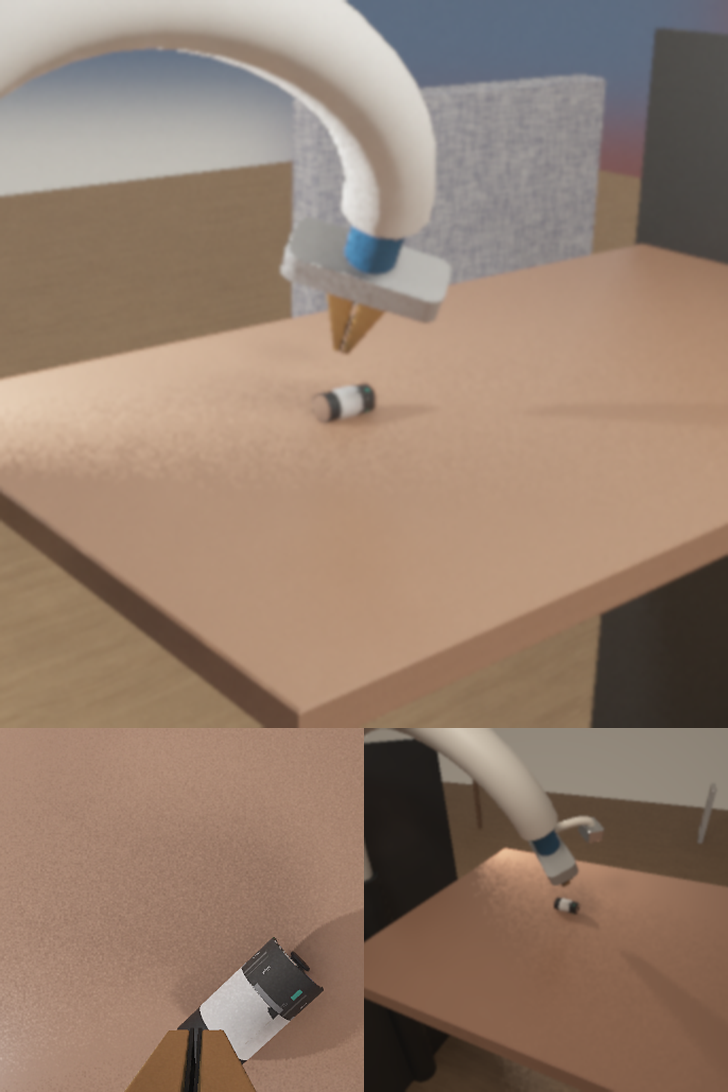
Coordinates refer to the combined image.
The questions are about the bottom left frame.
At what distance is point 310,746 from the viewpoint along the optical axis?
0.168 metres

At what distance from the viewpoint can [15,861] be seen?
213 millimetres

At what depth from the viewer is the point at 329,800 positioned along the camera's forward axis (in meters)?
0.163

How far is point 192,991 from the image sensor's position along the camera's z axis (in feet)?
0.580

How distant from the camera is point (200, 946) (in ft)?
0.581

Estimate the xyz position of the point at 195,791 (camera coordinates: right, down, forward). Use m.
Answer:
(0.006, -0.050, 0.184)

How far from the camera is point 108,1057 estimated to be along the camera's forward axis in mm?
187

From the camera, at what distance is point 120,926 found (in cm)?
19.1

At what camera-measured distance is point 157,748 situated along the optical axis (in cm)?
19.2

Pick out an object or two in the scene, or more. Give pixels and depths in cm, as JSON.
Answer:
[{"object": "battery", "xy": [258, 1000], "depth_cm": 14.1}]

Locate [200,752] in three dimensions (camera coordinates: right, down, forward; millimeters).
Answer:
(8, -67, 184)
